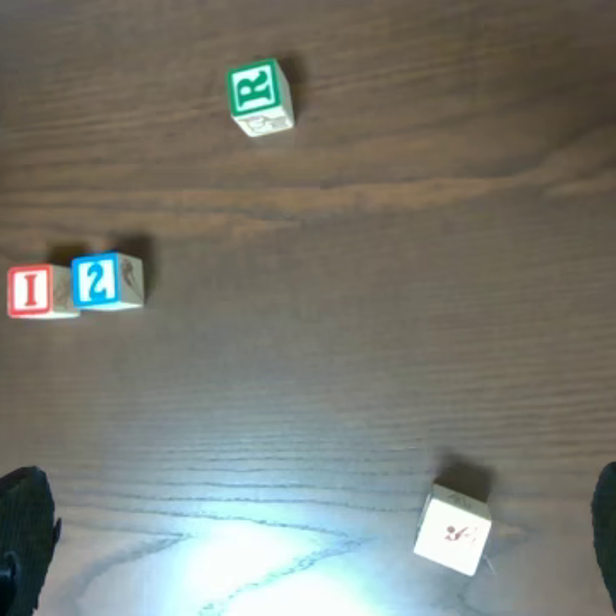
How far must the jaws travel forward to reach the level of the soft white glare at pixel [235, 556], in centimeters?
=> 16.2 cm.
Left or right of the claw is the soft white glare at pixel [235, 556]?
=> Left.
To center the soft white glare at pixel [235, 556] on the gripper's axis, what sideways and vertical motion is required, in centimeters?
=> Left by 4.8 cm, down by 19.7 cm.
